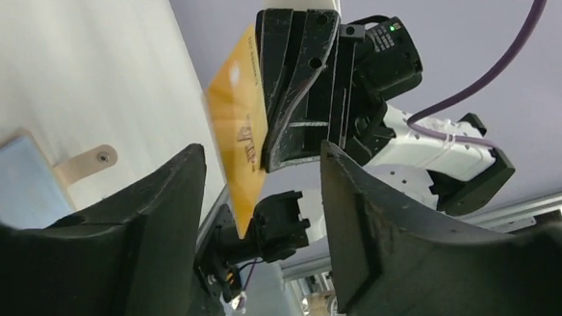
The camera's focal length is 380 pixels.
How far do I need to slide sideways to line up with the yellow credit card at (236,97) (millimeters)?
left: 10
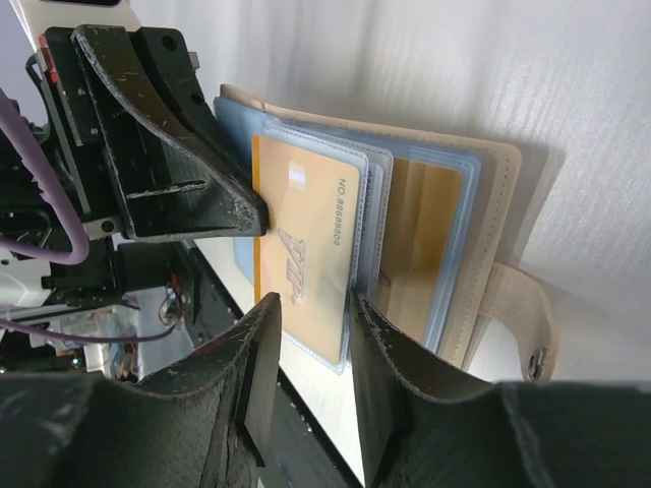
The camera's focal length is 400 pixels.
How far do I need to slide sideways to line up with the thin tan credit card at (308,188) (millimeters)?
left: 2
